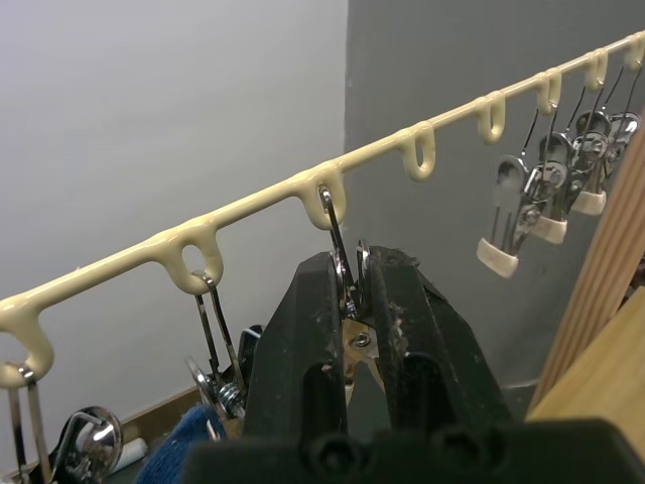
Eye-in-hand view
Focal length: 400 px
Give the depth of the point at column 179, row 239 relative to the camera. A rough figure will do.
4 inches
Checking: how far is the point at column 17, row 162 from my camera right now? A rough figure will do.
24 inches
Is the separation between the point at column 370, row 342 and the camera under 9 inches?
Yep
Depth estimate for the point at column 359, row 300, please. A rough figure will do.
4 inches
